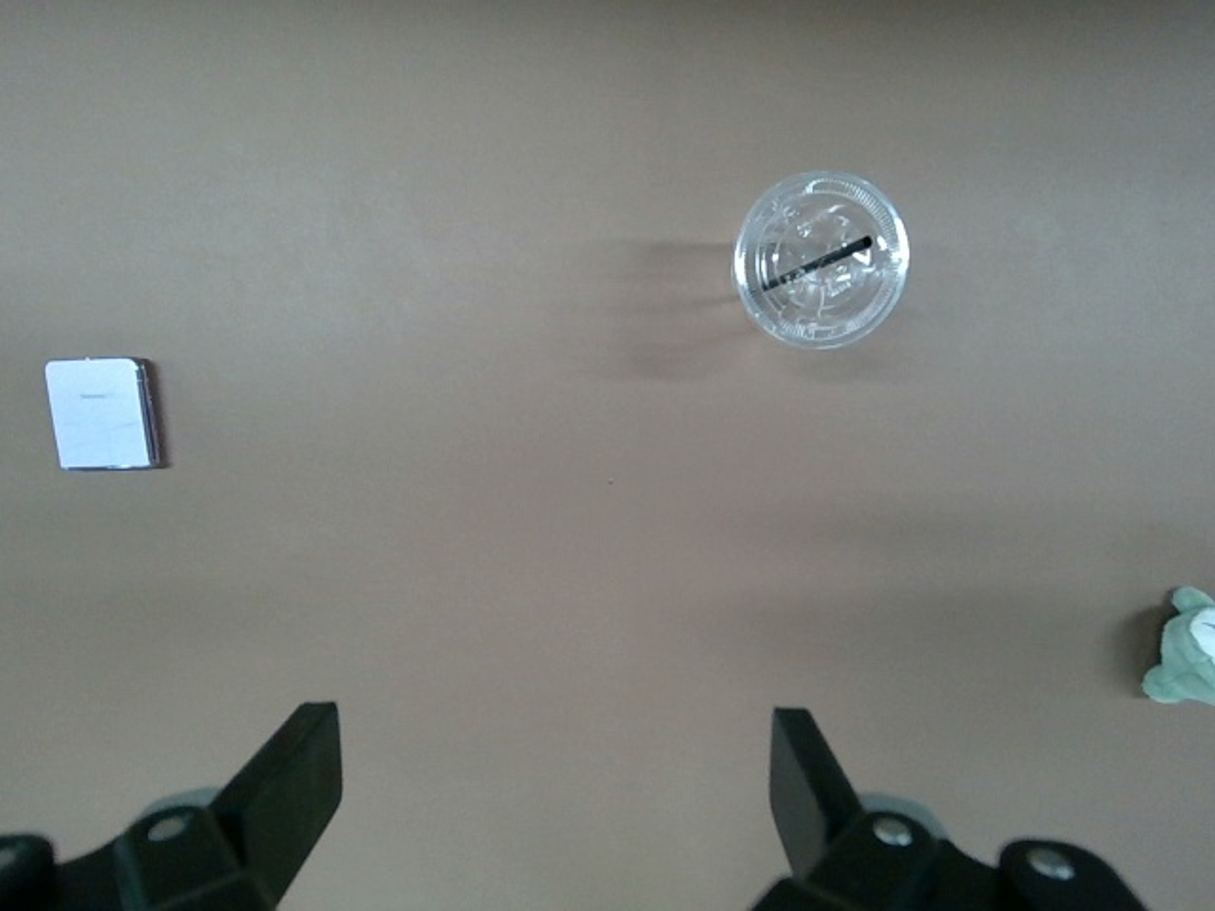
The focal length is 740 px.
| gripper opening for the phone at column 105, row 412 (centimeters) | 7.8 |
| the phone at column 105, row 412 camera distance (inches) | 22.1 |
